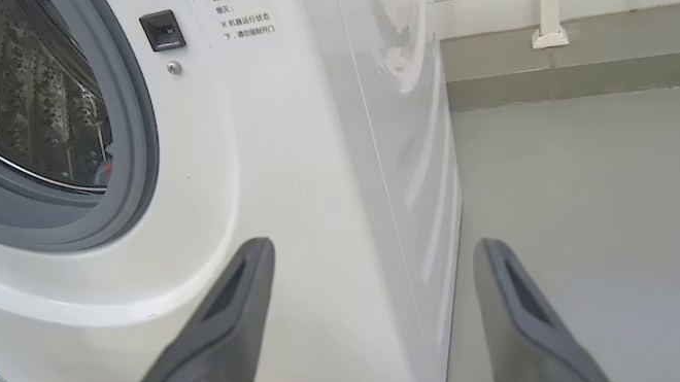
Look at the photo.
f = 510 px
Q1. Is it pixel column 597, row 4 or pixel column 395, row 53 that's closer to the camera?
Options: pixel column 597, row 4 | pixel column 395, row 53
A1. pixel column 395, row 53

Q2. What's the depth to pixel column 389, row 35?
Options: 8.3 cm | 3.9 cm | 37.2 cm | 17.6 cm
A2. 37.2 cm

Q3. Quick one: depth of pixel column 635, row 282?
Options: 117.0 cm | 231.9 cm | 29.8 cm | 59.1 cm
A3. 59.1 cm

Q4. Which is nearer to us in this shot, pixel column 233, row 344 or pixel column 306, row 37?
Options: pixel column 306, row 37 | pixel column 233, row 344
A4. pixel column 233, row 344

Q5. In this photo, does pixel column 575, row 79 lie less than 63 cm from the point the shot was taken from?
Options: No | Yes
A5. No

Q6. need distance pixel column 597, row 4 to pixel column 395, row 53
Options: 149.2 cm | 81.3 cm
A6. 81.3 cm

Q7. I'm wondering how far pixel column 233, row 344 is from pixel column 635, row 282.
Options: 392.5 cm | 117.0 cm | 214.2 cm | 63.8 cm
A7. 63.8 cm

